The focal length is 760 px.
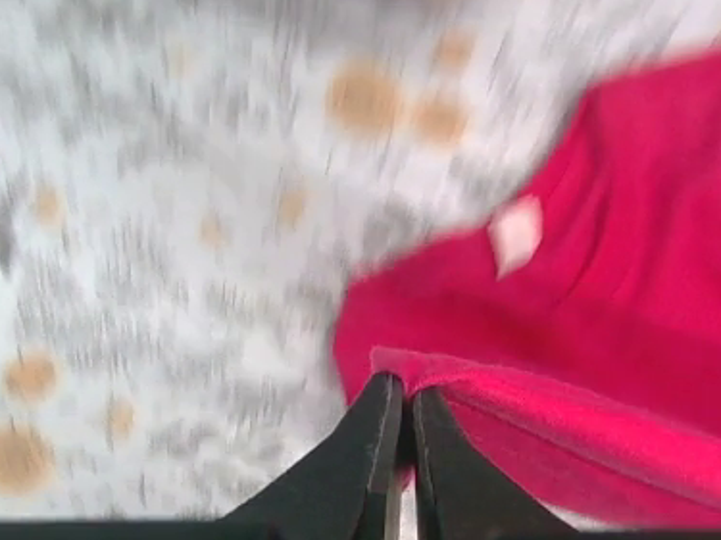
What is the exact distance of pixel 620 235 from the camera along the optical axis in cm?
38.7

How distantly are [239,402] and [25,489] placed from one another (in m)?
0.103

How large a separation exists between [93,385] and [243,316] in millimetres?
76

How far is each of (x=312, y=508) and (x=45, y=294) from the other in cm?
31.7

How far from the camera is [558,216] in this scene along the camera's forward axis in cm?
38.8

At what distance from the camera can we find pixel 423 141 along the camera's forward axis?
0.393 meters

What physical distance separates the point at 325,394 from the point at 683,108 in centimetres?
24.5

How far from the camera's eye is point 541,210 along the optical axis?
1.275 ft

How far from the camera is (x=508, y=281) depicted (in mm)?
381

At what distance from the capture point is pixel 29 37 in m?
0.384

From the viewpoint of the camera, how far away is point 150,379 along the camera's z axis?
1.189 feet

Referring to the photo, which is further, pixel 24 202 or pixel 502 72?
pixel 502 72

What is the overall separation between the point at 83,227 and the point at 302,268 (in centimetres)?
10.6

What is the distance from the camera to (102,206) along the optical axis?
37.4 cm

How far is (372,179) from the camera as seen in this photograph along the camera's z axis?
387 millimetres

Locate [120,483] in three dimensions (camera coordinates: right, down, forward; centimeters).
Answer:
(-11.2, 10.0, 35.4)

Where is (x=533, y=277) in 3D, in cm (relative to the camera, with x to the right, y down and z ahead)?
(8.9, 0.4, 38.1)

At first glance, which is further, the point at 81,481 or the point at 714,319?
the point at 714,319

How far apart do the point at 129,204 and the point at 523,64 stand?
0.216 m

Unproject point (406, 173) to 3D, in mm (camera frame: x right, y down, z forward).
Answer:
(24, -49, 389)

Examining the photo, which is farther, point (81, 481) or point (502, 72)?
point (502, 72)
